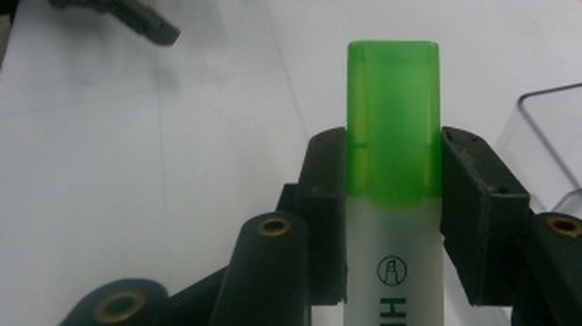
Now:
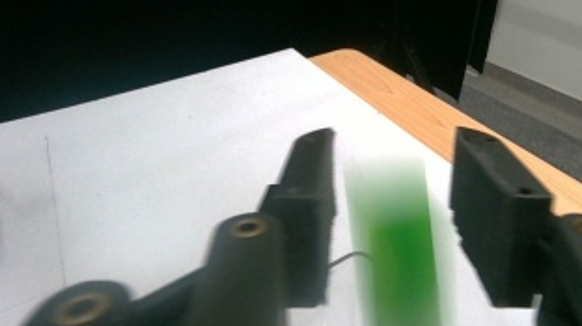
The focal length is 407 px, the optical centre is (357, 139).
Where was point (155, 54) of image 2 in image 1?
out of view
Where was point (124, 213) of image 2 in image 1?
[324, 22]
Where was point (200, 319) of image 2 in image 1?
on the gripper
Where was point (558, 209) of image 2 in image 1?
out of view
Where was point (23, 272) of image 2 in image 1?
[250, 50]
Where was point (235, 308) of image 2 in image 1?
on the gripper
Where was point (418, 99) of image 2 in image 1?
out of view
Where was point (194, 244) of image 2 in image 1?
hidden
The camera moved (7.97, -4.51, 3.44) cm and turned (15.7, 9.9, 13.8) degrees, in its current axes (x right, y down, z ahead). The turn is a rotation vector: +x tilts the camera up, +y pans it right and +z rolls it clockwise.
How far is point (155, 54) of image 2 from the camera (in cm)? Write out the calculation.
In image 1: out of view, so can't triangulate
Depth ≈ 86.6 cm
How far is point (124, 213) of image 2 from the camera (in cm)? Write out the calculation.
In image 1: (324, 22)
Lens distortion: small
Without the rotation = (324, 22) rotated by (-15.7, -9.9, -13.8) degrees = (240, 153)
Disparity in x = 240 − 124 = 116 px
Pixels from centre = 240 − 357 = -117 px
Depth = (focal length × move right − pixels from centre × move ahead) / disparity = (407 × 7.97 − (-117) × 3.44) / 116 = (3243.79 − (-402.48)) / 116 = 3646.27 / 116 = 31.4 cm
